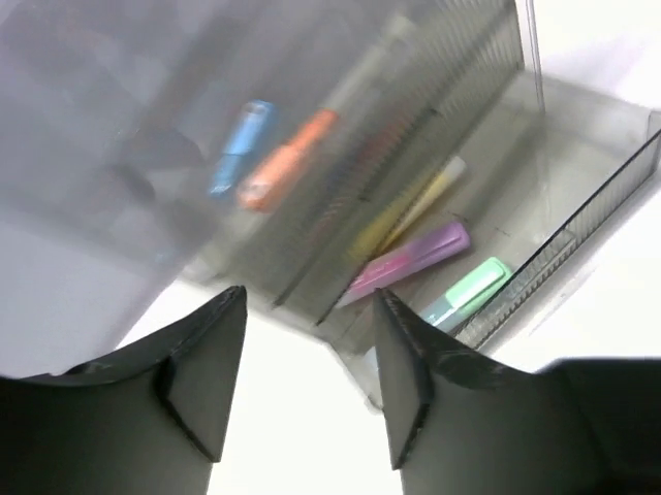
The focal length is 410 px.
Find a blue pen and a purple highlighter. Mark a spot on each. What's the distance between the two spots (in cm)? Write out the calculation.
Blue pen: at (258, 113), depth: about 30.7 cm
Purple highlighter: at (444, 242), depth: about 30.2 cm
Offset across the image: about 17.0 cm
Depth offset = 30.7 - 30.2 = 0.5 cm
Total distance = sqrt(offset across the image^2 + depth offset^2) = sqrt(17.0^2 + 0.5^2) = 17.0 cm
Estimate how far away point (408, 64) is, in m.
0.212
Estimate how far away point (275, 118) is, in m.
0.304
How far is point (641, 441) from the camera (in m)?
0.030
